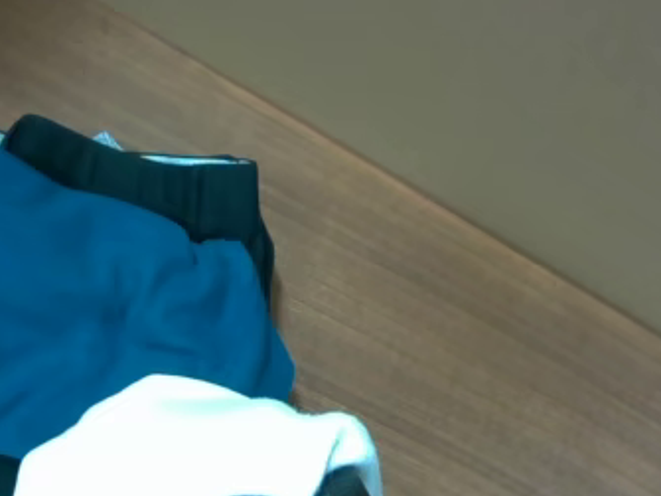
The range from the camera to point (54, 66) is 607 mm.
As the crow flies, point (533, 475) to point (235, 196) is 345 mm.
The photo places point (235, 196) at a depth of 463 mm.
In the comparison between point (608, 315) and point (555, 459), the closer to the camera is point (555, 459).
Depth-wise, of point (214, 202) and point (255, 32), the nearer is point (214, 202).
